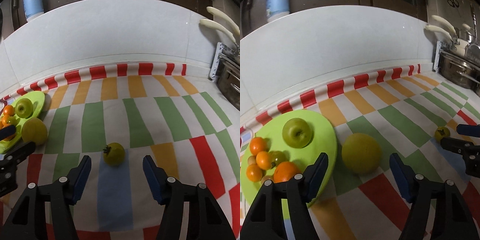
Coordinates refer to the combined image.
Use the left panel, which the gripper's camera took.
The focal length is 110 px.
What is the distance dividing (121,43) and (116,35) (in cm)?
2.9

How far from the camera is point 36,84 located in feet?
0.90

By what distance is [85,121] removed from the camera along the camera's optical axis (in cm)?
19.7

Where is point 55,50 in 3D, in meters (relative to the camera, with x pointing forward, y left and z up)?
(0.240, 0.179, 0.203)

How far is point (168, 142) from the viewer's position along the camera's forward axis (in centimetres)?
15.9

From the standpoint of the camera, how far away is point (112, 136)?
0.563ft

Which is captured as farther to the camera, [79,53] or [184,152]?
[79,53]

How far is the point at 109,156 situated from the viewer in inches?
5.00

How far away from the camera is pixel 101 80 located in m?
0.30

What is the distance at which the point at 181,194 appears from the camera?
5.4cm

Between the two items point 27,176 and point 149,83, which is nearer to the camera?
point 27,176

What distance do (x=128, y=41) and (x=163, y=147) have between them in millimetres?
279

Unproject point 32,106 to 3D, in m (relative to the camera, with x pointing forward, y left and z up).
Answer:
(0.211, 0.207, 0.036)

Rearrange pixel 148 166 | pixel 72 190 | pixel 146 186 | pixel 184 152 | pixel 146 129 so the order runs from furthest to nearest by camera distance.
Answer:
1. pixel 146 129
2. pixel 184 152
3. pixel 146 186
4. pixel 148 166
5. pixel 72 190

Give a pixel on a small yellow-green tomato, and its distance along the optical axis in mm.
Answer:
(114,153), 127 mm

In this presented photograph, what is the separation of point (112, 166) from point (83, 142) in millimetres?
61

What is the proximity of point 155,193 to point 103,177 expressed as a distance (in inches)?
3.06

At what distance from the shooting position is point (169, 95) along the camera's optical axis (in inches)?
9.57
